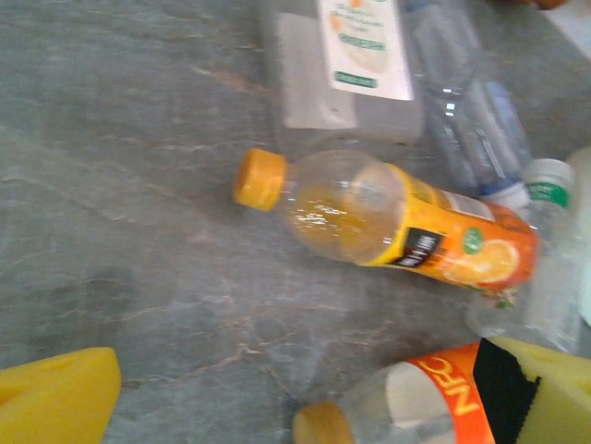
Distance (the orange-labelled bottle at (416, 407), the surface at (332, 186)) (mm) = 124
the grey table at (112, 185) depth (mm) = 187
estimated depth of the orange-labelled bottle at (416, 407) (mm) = 190
